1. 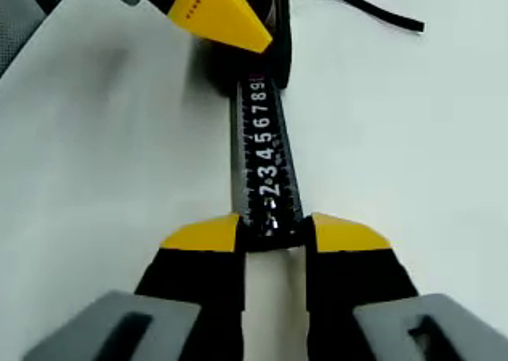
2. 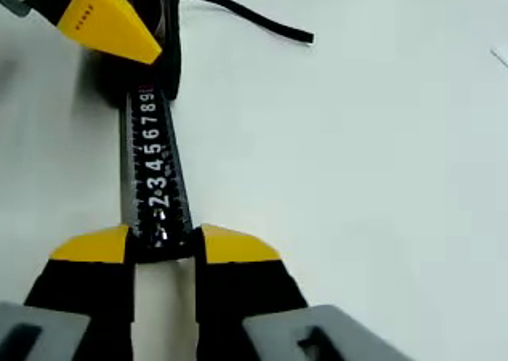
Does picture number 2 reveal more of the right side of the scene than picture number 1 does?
Yes.
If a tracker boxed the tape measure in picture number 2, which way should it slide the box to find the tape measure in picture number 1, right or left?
Right.
